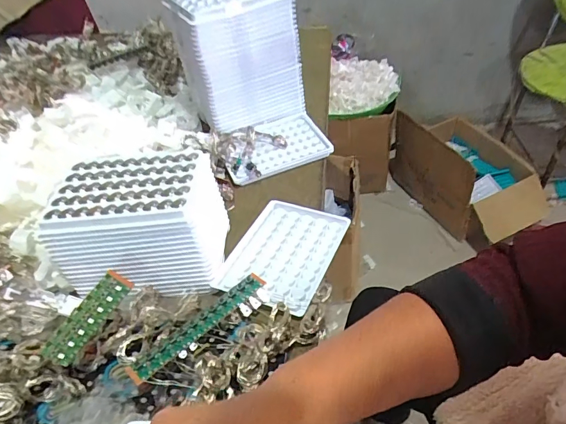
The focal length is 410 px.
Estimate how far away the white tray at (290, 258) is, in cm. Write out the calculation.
Endpoints: (314, 209), (266, 305)
True size ≈ 10.7 cm
Size in the image = √((314 - 266)² + (305 - 209)²) = 107 px
Distance from the camera = focal length · true size / size in the image = 410 · 10.7 / 107 = 41.0 cm
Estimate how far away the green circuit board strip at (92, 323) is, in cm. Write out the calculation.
Endpoints: (123, 276), (51, 361)
True size ≈ 8.3 cm
Size in the image = √((123 - 51)² + (361 - 276)²) = 111 px
Distance from the camera = focal length · true size / size in the image = 410 · 8.3 / 111 = 30.7 cm
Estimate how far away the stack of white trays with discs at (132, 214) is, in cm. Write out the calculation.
Endpoints: (38, 223), (228, 223)
True size ≈ 17.6 cm
Size in the image = 228 - 38 = 190 px
Distance from the camera = focal length · true size / size in the image = 410 · 17.6 / 190 = 38.0 cm
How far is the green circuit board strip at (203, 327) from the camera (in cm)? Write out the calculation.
Endpoints: (130, 378), (263, 279)
True size ≈ 13.8 cm
Size in the image = √((263 - 130)² + (378 - 279)²) = 166 px
Distance from the camera = focal length · true size / size in the image = 410 · 13.8 / 166 = 34.1 cm
